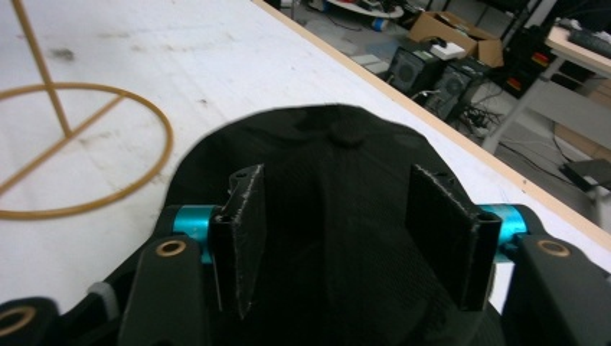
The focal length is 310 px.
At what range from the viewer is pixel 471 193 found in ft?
1.105

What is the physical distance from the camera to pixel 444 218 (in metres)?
0.080

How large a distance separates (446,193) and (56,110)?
0.281 meters

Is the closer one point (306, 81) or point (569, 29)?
point (306, 81)

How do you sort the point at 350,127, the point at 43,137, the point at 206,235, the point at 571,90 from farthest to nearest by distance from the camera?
the point at 571,90
the point at 43,137
the point at 350,127
the point at 206,235

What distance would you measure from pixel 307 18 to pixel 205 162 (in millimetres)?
2575

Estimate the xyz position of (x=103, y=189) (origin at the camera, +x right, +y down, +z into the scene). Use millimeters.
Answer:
(-149, 12, 229)

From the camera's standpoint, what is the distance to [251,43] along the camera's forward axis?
0.459 m

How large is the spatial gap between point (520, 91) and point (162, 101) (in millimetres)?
2642

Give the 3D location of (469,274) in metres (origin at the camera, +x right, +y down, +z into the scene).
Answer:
(0.038, 0.023, 0.072)

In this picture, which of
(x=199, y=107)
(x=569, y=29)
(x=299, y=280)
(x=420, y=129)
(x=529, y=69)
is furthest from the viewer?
(x=529, y=69)

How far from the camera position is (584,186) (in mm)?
1604

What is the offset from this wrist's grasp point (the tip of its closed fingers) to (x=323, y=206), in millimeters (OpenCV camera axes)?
(-2, 6, 2)

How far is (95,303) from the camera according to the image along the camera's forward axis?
0.194ft

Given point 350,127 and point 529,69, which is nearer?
point 350,127

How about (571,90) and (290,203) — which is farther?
(571,90)

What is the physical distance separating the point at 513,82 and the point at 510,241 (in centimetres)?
274.8

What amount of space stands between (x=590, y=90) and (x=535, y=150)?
0.484 metres

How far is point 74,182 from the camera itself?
0.227m

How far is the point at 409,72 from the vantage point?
1461 millimetres

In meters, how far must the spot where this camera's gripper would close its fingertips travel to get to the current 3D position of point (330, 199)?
0.005

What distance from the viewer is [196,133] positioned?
296 millimetres

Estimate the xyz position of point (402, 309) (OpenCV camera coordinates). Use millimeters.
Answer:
(33, 46, 105)

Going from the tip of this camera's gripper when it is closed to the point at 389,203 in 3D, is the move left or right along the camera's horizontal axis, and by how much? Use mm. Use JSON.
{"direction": "right", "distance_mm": 24}

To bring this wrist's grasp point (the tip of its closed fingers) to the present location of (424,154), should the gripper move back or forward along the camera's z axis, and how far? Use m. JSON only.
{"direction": "forward", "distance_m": 0.040}

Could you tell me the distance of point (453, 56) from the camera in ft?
4.967

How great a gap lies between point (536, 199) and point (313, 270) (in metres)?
0.377
